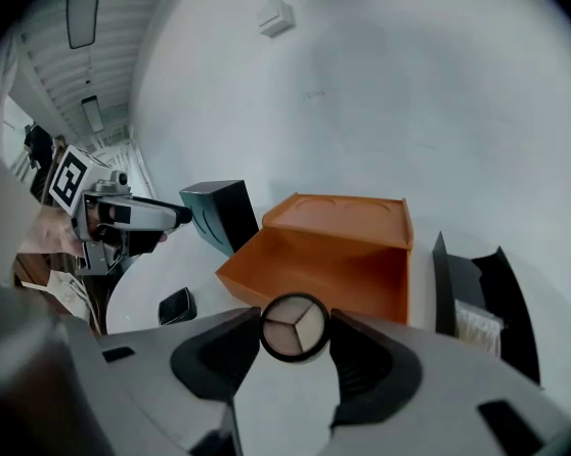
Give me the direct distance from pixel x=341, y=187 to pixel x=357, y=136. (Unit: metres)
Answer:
Around 0.141 m, point to point.
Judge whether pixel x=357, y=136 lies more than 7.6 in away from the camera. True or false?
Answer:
true
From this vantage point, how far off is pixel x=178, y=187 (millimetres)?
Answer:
Depth: 1323 mm.
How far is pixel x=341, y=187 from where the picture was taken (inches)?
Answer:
16.1 in from the camera.
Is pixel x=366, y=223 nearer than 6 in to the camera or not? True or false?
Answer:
false
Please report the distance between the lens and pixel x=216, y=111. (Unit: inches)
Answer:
The depth is 21.7 in.
